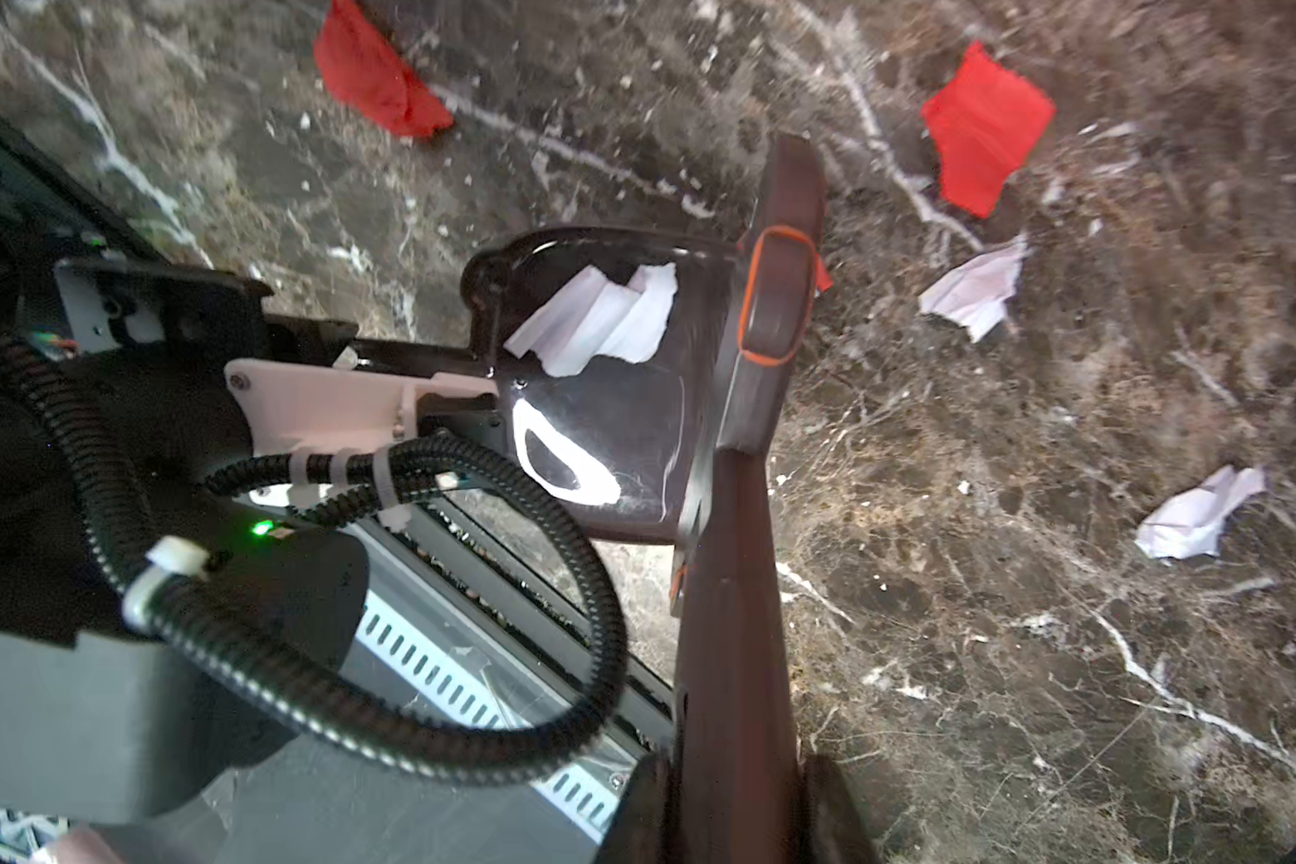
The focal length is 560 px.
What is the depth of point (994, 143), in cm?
31.2
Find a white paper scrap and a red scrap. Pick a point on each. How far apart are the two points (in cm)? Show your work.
White paper scrap: pixel (1181, 529), depth ≈ 32.7 cm
Red scrap: pixel (368, 77), depth ≈ 33.6 cm
Difference across the image ≈ 54.5 cm
Depth difference = 33.6 - 32.7 = 0.9 cm
Straight-line distance = √(difference across the image² + depth difference²) = √(54.5² + 0.9²) = 54.5 cm
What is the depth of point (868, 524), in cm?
36.3
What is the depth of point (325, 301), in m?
0.38
